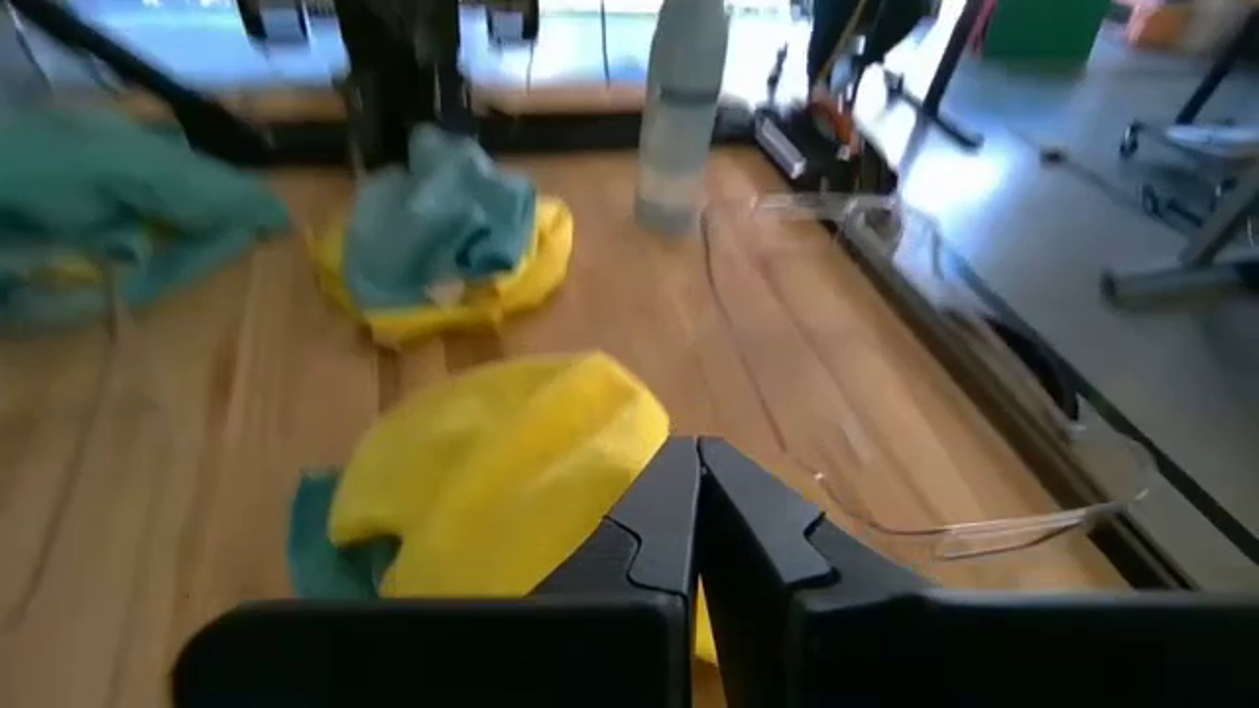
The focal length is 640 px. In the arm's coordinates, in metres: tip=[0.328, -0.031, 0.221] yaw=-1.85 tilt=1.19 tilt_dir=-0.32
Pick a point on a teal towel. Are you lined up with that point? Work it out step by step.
Teal towel: pixel (439, 233)
Spot straight below the gripper: below the picture
Error right in the picture ≈ -0.134 m
Error up in the picture ≈ 0.316 m
Picture right, in the arm's axes = (cos(yaw), sin(yaw)) = (cos(-1.85), sin(-1.85)) = (-0.276, -0.961)
Picture up, in the arm's axes = (-sin(yaw), cos(yaw)) = (0.961, -0.276)
Move = error right × picture right + error up × picture up = -0.134 × (-0.276, -0.961) + 0.316 × (0.961, -0.276) = (0.341, 0.042) m
Goal = tip + move = (0.328, -0.031) + (0.341, 0.042) = (0.669, 0.011) m
Distance to move = √(0.341² + 0.042²) = 0.344 m
Lined up (within 0.02 m)? 0.344 ≥ 0.02, so no
